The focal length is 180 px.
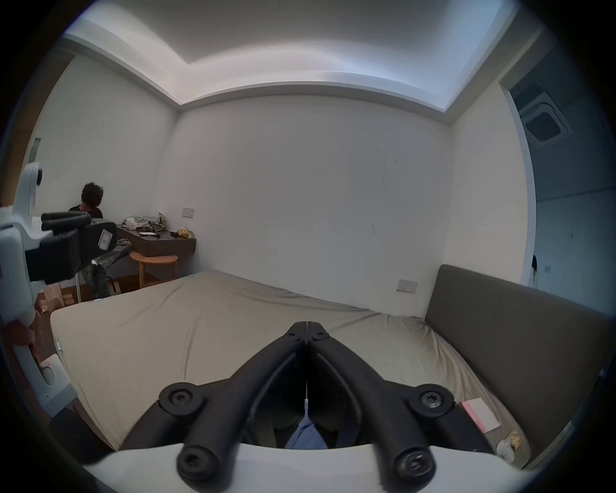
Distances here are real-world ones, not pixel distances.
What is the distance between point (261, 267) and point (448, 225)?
166.6 centimetres

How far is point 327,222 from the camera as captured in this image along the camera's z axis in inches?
55.86

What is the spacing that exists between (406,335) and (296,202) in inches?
50.82

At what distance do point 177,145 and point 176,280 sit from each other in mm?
1721

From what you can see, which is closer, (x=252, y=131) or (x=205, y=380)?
(x=205, y=380)

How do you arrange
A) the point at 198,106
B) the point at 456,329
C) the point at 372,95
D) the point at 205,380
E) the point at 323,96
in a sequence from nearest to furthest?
the point at 205,380
the point at 456,329
the point at 372,95
the point at 323,96
the point at 198,106

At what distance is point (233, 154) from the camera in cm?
152.2

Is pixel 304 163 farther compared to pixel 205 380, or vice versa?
pixel 304 163

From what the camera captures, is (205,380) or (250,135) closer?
(205,380)

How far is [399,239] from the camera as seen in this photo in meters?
1.335

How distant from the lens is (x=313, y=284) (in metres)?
1.456

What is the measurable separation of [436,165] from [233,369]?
1.960 meters

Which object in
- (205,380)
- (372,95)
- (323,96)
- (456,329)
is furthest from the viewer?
(323,96)

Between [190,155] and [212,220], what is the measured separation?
89.3 centimetres

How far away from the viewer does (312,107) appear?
1383 millimetres

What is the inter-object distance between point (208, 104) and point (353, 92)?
5.534 feet

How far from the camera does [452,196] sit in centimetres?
123.5

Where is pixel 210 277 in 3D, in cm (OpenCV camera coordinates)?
(-80.8, 25.7, 136.1)

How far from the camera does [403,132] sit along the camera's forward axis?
1.274 metres

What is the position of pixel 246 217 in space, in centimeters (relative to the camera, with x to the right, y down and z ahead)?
(-53.8, -25.7, 152.4)

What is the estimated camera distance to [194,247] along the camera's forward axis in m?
1.628

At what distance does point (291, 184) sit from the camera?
4.758ft

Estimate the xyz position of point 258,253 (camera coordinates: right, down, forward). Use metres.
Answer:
(-0.424, 0.056, 1.521)
